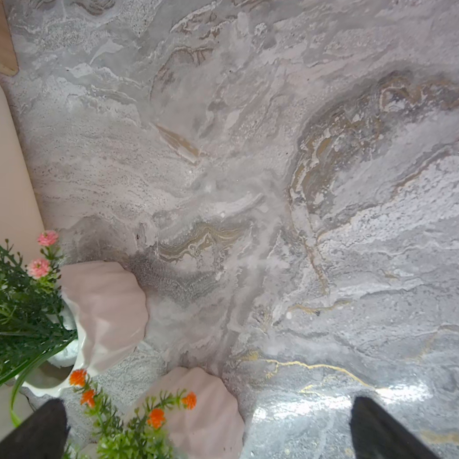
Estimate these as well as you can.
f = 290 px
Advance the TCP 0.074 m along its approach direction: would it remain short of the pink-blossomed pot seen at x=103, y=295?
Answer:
yes
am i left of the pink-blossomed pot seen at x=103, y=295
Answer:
no
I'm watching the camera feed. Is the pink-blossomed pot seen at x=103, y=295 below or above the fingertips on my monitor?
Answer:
above
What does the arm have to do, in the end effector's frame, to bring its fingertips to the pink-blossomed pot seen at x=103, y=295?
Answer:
left by 0.079 m, down by 0.043 m and forward by 0.123 m
